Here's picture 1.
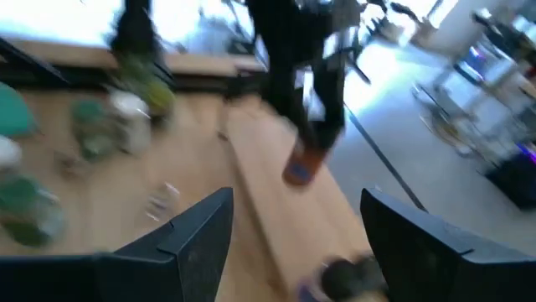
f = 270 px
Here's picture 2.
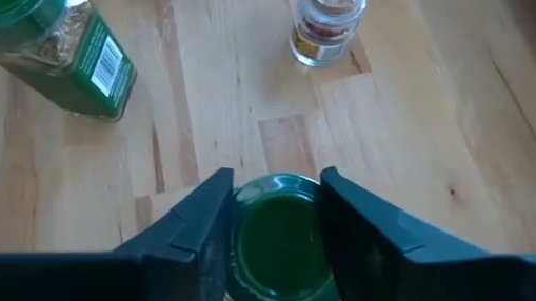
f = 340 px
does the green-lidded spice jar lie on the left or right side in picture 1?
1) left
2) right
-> 1)
